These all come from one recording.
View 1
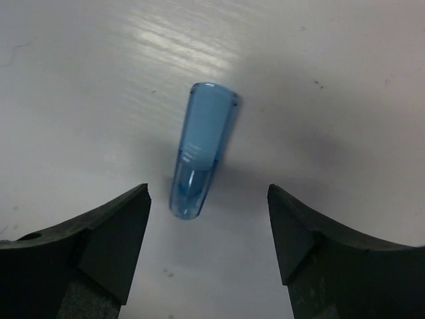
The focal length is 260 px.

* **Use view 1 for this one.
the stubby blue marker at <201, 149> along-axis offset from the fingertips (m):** 0.017
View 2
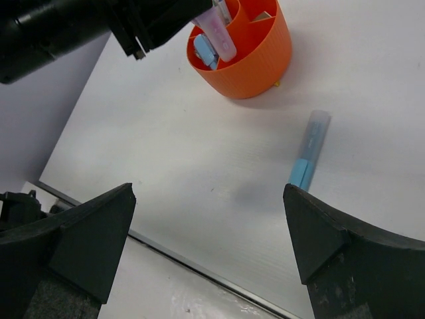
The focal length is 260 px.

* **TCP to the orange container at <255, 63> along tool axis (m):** 0.237
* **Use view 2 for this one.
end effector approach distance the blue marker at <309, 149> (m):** 0.142
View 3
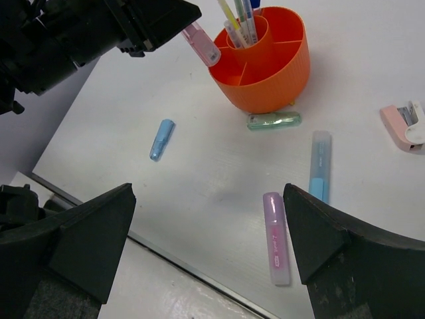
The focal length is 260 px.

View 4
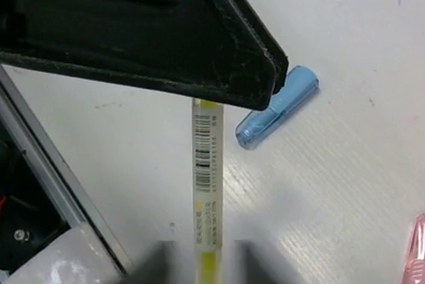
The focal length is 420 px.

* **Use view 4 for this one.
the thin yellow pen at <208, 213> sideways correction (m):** right by 0.002
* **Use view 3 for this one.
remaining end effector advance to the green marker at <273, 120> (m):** 0.231
